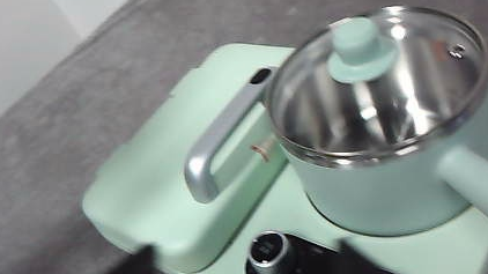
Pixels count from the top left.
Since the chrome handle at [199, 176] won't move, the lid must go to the left in the image to meet it.
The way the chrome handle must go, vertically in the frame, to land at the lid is up.
